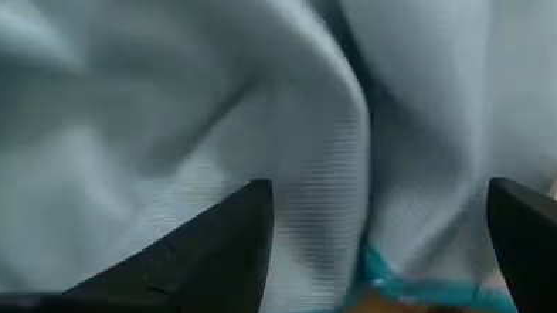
So how far away from us is the light blue towel at (235, 77) in this picture? Report lengths in centimeters. A rough figure will do.
11 centimetres
What's the range from the camera to the point at (462, 80)? Report lengths in centimeters. A rough figure will do.
9 centimetres
How far does the camera sit from the point at (193, 139)? Report lengths in centimeters. A rough figure will do.
11 centimetres
